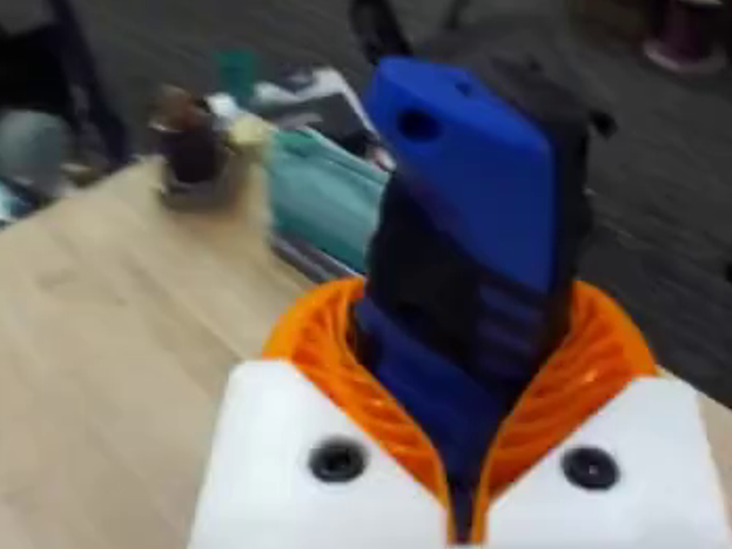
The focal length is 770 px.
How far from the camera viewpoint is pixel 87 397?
2.477 feet

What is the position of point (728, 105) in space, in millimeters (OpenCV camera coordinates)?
(1385, -646, 2804)

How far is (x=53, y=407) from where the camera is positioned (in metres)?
0.748

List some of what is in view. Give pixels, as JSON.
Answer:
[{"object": "screwdriver", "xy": [470, 233]}]

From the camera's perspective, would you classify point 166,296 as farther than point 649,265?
No

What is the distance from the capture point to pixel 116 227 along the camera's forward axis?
958 millimetres

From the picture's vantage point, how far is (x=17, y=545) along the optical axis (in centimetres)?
64.3

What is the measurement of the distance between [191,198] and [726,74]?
2.730m

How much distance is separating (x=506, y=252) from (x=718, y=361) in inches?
76.22

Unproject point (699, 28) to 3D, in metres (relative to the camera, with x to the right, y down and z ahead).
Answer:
(1.338, -0.992, 2.952)

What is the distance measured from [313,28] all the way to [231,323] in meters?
2.967

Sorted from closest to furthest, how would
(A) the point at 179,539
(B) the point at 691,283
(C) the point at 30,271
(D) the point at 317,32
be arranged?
(A) the point at 179,539
(C) the point at 30,271
(B) the point at 691,283
(D) the point at 317,32

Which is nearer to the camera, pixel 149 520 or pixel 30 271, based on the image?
pixel 149 520

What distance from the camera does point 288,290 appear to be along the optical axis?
0.855m

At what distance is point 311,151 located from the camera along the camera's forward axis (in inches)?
32.11

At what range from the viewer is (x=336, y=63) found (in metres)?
3.264

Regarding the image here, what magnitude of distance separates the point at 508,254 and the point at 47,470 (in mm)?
640

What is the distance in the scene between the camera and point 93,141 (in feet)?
8.408
